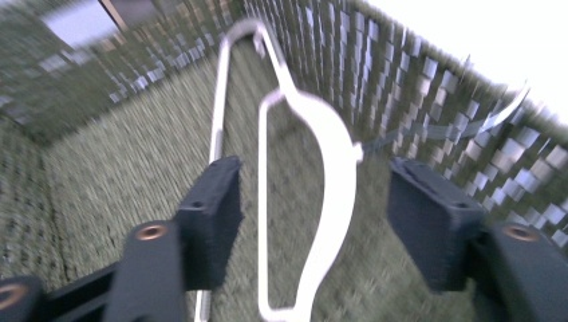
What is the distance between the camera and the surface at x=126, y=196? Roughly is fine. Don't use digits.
Twenty-five centimetres
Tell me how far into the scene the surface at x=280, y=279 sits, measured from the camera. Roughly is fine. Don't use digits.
Twenty centimetres
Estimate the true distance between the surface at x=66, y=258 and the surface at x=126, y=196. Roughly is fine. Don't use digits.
Six centimetres
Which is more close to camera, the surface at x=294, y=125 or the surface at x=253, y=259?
The surface at x=253, y=259
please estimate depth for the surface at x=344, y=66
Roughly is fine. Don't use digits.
Twenty-one centimetres
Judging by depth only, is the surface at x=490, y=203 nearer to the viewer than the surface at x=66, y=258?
Yes
